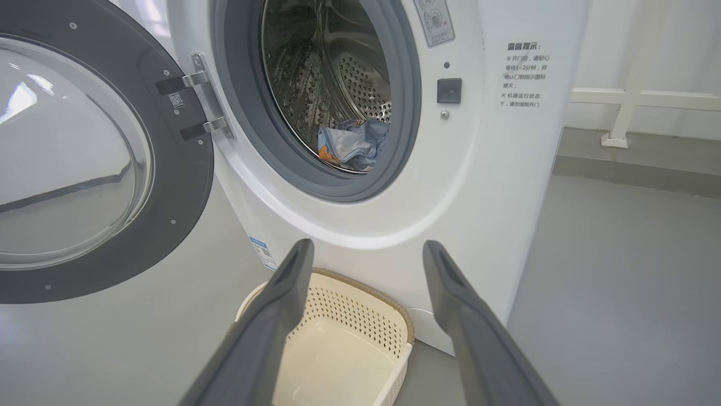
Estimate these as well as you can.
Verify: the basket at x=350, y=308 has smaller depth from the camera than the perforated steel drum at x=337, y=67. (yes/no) yes
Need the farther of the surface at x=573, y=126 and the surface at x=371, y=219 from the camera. surface at x=573, y=126
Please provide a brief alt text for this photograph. Robot gripper facing an open front-loading washing machine
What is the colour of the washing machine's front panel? White
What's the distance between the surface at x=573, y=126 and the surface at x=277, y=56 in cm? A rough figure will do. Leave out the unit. 100
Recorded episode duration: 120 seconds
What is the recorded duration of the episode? 120 seconds
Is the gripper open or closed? Open
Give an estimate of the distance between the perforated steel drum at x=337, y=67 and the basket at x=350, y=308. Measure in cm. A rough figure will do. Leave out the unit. 53
